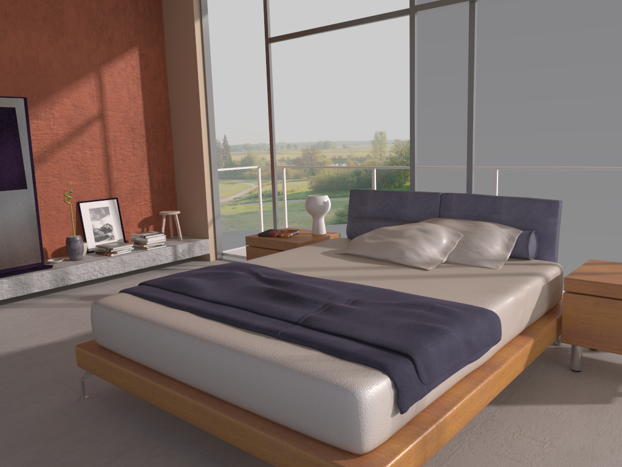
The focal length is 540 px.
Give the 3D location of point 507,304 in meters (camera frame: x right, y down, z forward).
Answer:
(0.98, 0.35, 2.68)

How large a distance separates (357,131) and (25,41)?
19226 mm

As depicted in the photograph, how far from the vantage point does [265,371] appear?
2.02m

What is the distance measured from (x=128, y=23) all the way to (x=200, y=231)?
2.47m

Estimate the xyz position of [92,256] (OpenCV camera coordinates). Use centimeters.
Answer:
(-228, 24, 560)

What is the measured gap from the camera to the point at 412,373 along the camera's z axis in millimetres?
1942

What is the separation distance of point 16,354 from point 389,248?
2.64m

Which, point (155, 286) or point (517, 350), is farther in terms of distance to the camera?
point (155, 286)

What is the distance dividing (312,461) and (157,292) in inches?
57.2

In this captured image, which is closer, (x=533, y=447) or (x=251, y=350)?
(x=251, y=350)

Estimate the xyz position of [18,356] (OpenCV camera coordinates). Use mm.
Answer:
(-1987, 831, 3659)

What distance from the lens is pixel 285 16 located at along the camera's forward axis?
73.3 ft

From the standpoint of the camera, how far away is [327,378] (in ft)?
6.13

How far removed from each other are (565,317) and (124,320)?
240 centimetres

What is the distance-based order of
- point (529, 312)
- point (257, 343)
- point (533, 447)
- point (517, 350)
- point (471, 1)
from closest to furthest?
point (257, 343) < point (533, 447) < point (517, 350) < point (529, 312) < point (471, 1)

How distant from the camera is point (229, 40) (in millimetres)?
22136

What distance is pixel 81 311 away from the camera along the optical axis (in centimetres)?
461

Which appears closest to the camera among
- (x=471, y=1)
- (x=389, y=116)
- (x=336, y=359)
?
(x=336, y=359)

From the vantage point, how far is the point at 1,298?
471 centimetres

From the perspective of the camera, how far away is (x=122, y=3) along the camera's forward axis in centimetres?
594

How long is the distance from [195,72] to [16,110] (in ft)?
6.50

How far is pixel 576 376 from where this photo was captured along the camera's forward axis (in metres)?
3.07

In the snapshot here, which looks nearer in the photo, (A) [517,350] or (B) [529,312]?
(A) [517,350]
